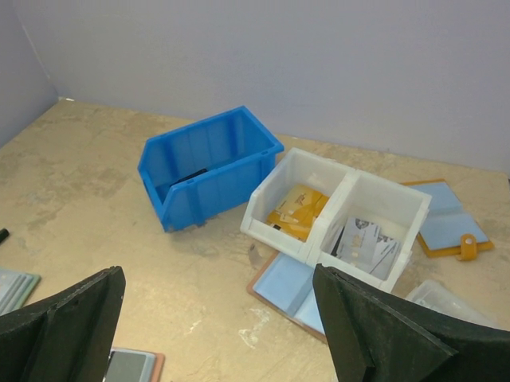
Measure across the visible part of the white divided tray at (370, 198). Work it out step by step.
True size ≈ 24.1 cm
Edge pixels: (256, 189), (412, 245)
Apparent size = √((412 − 256)² + (245 − 189)²) = 166 px
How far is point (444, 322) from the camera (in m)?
0.077
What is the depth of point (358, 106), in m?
0.674
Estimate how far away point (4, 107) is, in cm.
88.4
